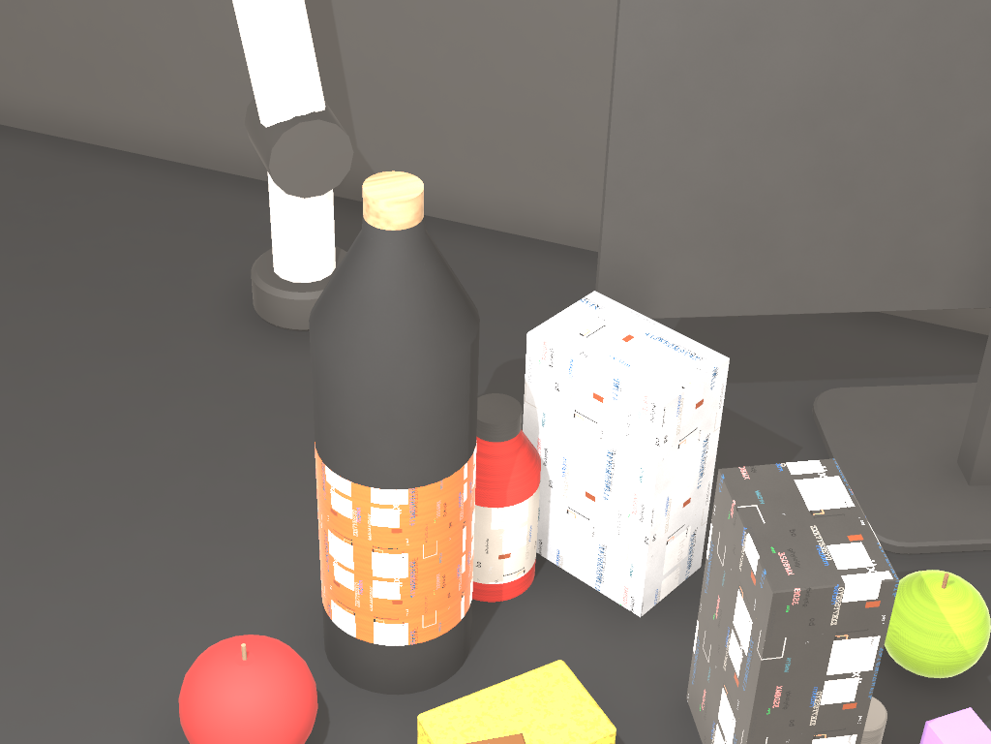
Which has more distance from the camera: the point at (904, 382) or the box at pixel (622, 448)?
It's the point at (904, 382).
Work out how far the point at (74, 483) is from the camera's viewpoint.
Depth: 1087 mm.
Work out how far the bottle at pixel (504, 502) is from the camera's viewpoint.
It's about 962 mm away.
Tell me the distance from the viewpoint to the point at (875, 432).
The depth is 1140 mm.
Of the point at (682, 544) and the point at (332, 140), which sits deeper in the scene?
That would be the point at (332, 140).
